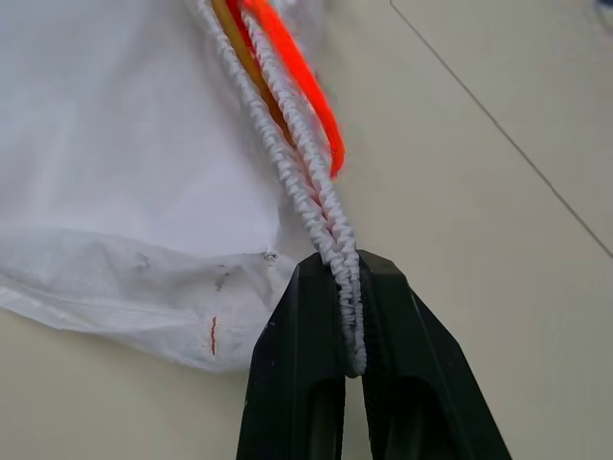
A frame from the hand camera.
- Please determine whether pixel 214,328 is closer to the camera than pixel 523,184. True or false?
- true
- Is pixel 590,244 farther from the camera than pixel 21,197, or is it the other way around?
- pixel 590,244
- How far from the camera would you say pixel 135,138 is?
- 17.3 cm
